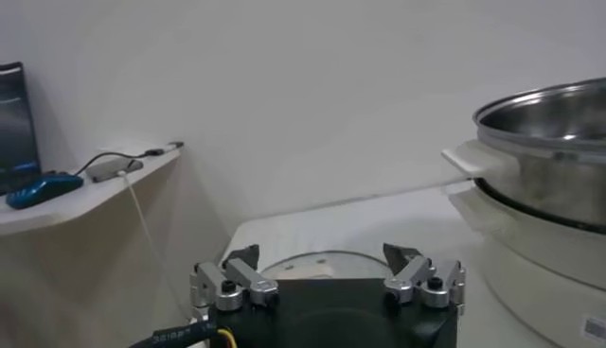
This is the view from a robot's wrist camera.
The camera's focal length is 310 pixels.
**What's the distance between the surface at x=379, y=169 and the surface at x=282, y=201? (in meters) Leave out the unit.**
0.243

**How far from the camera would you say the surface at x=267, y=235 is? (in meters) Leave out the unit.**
0.663

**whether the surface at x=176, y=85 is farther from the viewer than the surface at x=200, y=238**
No.

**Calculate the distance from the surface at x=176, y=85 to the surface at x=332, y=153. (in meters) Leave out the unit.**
0.380

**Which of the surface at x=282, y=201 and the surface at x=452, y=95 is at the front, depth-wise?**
surface at x=452, y=95

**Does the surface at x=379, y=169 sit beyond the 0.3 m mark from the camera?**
Yes.

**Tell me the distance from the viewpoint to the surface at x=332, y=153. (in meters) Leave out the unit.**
0.715

